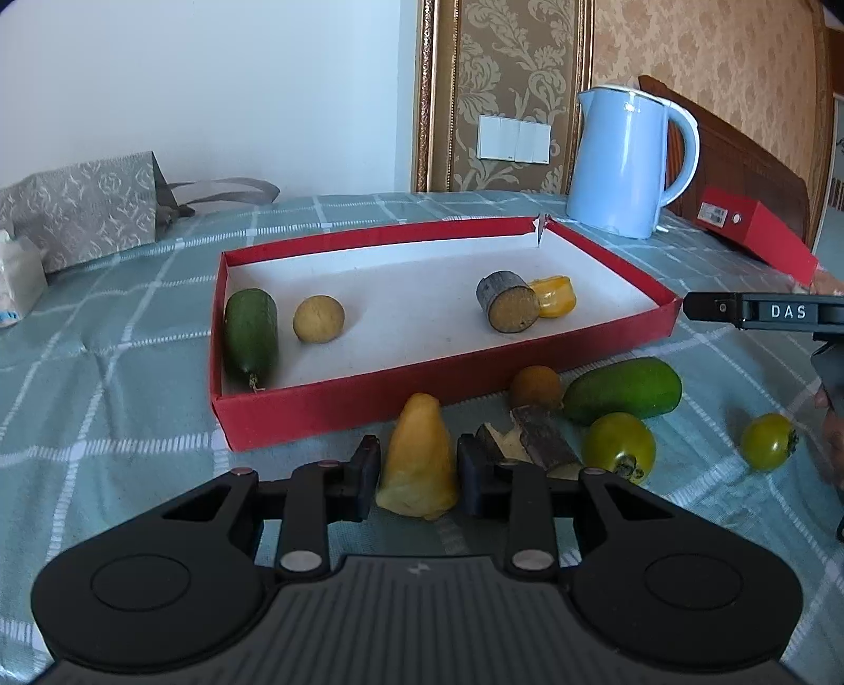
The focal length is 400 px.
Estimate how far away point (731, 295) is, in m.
0.18
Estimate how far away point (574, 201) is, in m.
0.56
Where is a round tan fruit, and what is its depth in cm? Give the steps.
Pixel: (318, 319)
Opposite edges: (293, 319), (345, 319)
Size in the image = 345 - 293 = 52 px
Physical size ≈ 3.2 cm
Depth = focal length · physical size / size in the image = 400 · 3.2 / 52 = 24.6 cm
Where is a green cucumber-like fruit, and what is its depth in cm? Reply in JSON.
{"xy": [250, 335], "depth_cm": 19.2}
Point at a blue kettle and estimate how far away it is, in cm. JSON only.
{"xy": [625, 163], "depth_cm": 48.2}
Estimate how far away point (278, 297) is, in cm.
28.8
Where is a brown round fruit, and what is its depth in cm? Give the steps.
Pixel: (535, 387)
Opposite edges: (509, 387), (562, 387)
Size in the image = 562 - 509 = 53 px
Physical size ≈ 2.7 cm
Depth = focal length · physical size / size in the image = 400 · 2.7 / 53 = 20.4 cm
